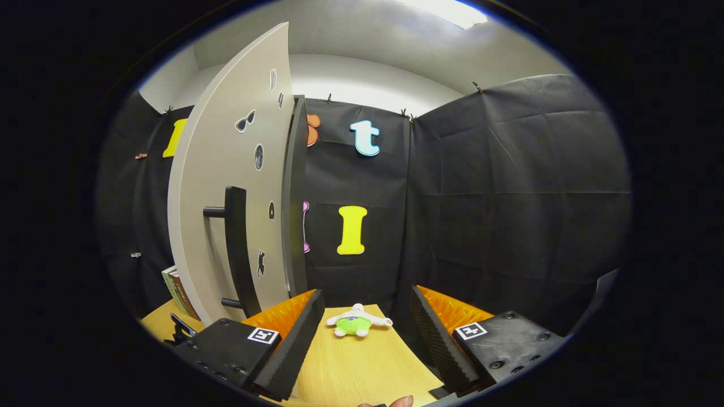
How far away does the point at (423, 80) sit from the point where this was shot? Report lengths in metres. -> about 1.128 m
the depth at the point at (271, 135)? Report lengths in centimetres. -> about 25.2 cm
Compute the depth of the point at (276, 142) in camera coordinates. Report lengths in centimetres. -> about 29.1 cm
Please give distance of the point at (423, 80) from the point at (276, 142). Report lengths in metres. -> about 1.548 m
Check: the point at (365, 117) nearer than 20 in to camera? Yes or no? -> no
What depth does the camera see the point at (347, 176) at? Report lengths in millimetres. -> about 908 mm
